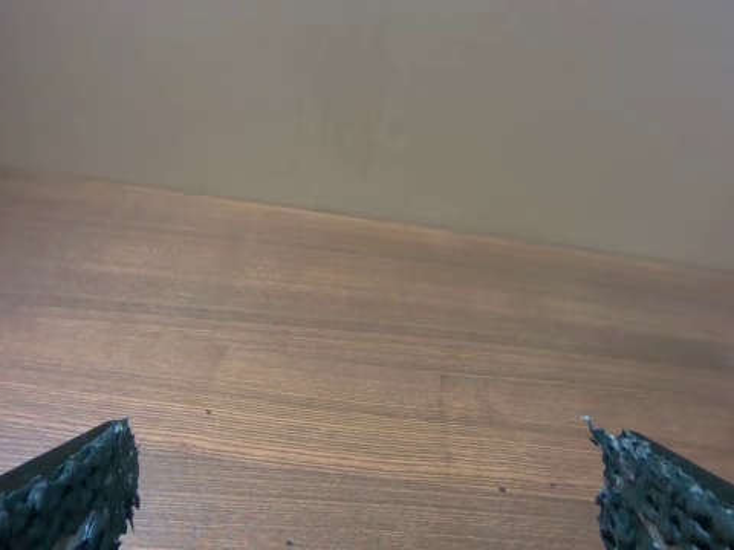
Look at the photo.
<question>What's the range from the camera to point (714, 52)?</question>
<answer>Approximately 52.1 centimetres.</answer>
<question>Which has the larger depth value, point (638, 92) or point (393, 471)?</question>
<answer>Point (638, 92).</answer>
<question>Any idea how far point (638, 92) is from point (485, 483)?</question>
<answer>Approximately 47.4 centimetres.</answer>
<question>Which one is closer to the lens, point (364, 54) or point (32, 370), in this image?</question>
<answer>Point (32, 370).</answer>
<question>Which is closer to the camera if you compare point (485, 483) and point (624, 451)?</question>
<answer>Point (624, 451).</answer>
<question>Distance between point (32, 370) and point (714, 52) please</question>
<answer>Approximately 69.5 centimetres.</answer>
